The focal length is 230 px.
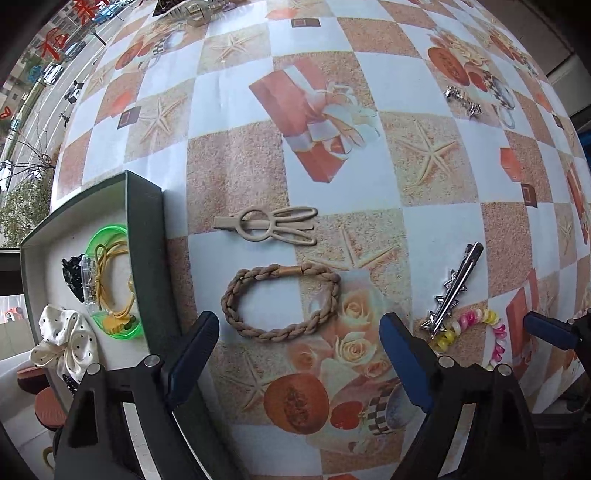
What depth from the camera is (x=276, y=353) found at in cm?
12.3

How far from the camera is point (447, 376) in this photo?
6.0cm

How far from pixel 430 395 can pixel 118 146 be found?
250 millimetres

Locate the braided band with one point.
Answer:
[280,302]

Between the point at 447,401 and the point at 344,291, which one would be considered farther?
the point at 344,291

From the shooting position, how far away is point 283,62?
127mm

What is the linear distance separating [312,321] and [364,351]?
38 mm

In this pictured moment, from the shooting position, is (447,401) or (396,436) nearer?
(447,401)

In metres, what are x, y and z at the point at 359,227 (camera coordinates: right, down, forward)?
(0.034, -0.014, 0.122)

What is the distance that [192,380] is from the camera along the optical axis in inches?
2.96

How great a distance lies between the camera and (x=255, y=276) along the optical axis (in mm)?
121

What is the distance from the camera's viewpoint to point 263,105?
127mm

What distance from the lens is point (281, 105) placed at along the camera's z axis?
12.6cm

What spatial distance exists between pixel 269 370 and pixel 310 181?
0.113 meters

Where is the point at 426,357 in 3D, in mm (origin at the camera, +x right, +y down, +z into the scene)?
(49, 41, 71)

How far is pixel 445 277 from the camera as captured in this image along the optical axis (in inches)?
4.66

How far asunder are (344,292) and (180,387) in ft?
0.307
